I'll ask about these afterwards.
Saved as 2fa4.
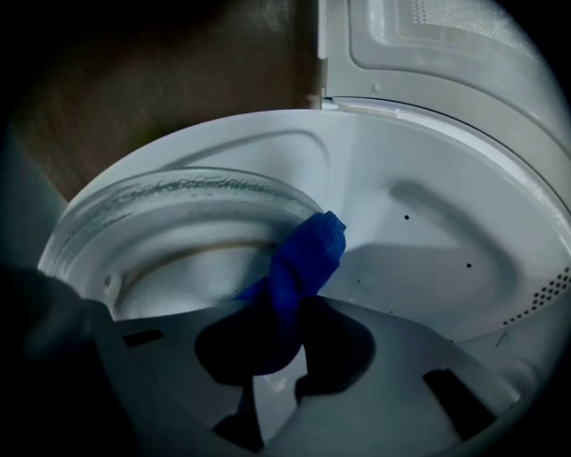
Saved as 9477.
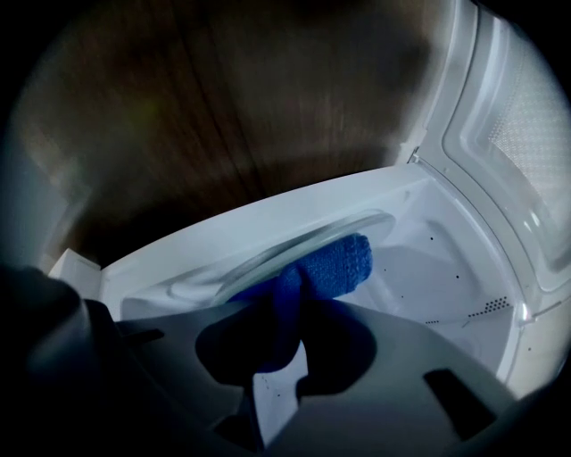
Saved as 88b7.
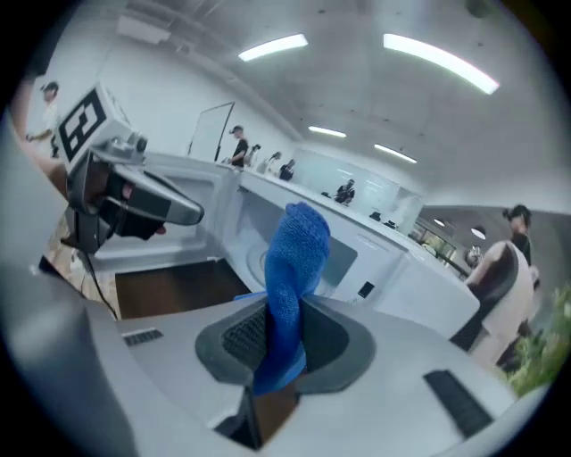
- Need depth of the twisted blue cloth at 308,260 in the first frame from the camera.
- Approximately 0.090 metres.
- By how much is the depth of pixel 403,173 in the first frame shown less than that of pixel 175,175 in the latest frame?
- 0.134 metres.
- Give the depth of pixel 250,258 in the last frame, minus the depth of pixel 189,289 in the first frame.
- 0.284 metres.
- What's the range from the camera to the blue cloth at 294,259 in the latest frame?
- Approximately 0.092 metres.
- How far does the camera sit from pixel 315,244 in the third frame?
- Approximately 0.092 metres.
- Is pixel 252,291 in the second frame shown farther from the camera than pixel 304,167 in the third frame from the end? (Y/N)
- Y.
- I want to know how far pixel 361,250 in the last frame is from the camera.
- Approximately 0.149 metres.
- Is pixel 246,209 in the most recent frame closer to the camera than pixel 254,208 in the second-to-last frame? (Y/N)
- N.
